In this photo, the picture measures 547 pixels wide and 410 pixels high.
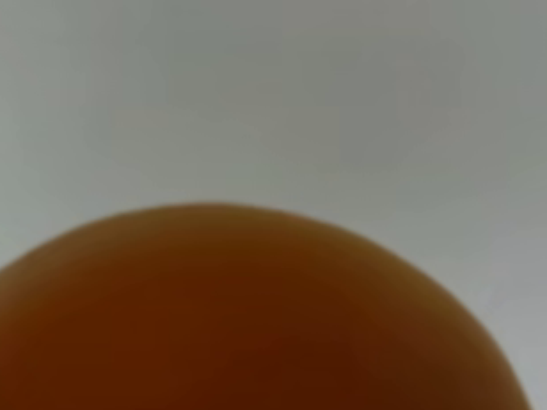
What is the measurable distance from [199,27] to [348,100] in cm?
3.2

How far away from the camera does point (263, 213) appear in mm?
203

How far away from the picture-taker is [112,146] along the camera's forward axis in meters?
0.207

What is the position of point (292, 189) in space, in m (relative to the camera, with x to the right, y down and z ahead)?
(0.004, -0.003, 0.211)

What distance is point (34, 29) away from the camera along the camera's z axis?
0.201 meters

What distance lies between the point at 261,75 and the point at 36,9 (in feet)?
0.147

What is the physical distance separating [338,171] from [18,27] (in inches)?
2.67

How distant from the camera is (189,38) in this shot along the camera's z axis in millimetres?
203

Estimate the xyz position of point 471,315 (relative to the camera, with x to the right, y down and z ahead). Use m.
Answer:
(0.038, 0.021, 0.211)

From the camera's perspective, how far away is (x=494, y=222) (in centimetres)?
21.5

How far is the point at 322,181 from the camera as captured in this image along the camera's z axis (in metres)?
0.211

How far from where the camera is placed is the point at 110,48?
20.3 cm

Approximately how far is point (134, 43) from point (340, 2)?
0.040 meters

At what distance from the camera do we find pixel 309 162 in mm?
210

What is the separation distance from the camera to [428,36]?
0.206m

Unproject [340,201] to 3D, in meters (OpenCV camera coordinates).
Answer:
(0.013, -0.001, 0.213)

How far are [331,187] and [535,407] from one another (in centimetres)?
6.2

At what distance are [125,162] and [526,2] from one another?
81mm
